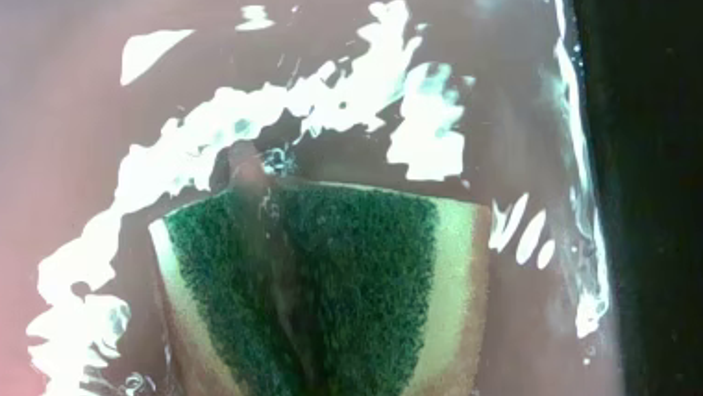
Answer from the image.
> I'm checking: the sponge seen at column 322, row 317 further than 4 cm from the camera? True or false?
True.
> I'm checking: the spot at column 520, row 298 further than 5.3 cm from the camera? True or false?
True.
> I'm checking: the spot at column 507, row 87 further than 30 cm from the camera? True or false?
False.
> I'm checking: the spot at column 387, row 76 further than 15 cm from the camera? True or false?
False.
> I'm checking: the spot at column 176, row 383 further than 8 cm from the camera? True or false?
True.
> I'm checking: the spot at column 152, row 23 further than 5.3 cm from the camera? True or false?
True.
